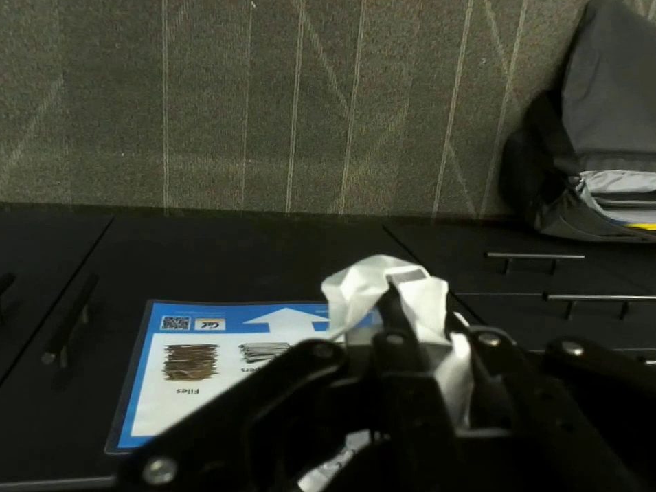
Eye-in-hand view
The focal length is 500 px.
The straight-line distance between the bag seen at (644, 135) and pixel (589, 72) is 155 mm.
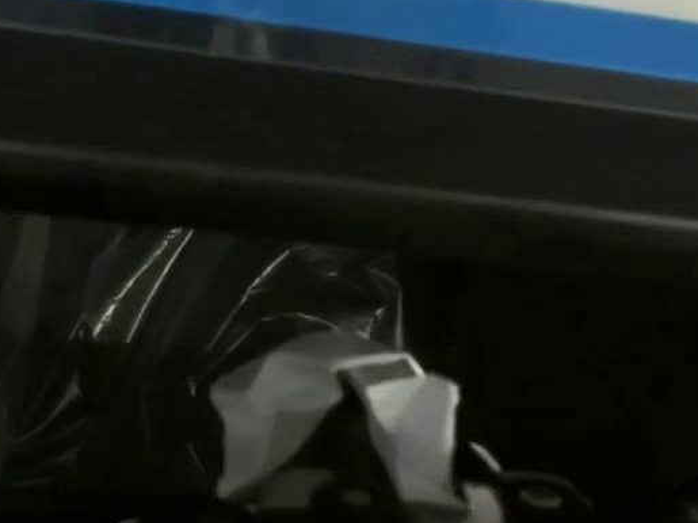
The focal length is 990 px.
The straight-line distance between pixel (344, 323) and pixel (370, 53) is 383 mm.
